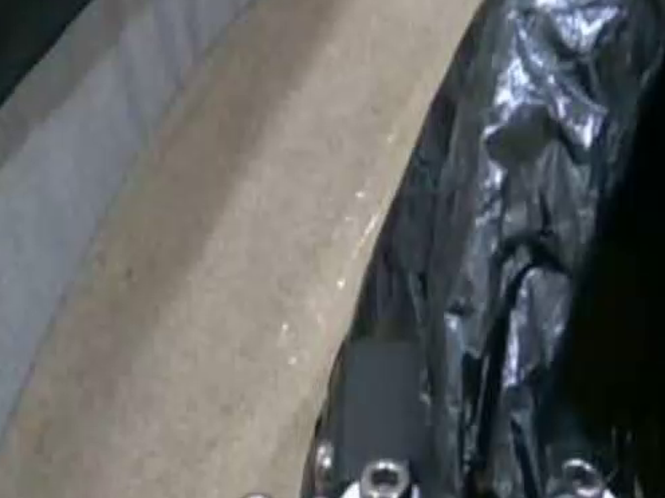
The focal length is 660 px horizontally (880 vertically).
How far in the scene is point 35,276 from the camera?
521 millimetres

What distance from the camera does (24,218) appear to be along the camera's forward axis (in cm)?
49.9

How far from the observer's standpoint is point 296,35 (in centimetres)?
72.5

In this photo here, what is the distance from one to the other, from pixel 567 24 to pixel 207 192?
1.726 feet

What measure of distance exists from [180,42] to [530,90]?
586 mm

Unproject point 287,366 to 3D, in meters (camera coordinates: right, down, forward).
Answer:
(-0.036, 0.073, 0.539)

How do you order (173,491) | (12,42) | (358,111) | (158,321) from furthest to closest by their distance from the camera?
(358,111) > (158,321) > (173,491) > (12,42)

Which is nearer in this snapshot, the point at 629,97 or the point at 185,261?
the point at 629,97

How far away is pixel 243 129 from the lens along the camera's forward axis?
660mm

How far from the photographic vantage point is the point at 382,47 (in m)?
0.718

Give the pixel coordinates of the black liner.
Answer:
[502, 289]

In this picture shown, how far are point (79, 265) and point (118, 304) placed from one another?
0.044m

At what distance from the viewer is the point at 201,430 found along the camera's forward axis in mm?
512

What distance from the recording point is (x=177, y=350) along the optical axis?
0.546m

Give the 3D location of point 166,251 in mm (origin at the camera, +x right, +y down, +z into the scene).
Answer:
(-145, 2, 593)

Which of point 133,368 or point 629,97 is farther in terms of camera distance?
point 133,368

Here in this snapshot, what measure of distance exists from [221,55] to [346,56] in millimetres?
130

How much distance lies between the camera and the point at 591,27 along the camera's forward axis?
0.402 feet
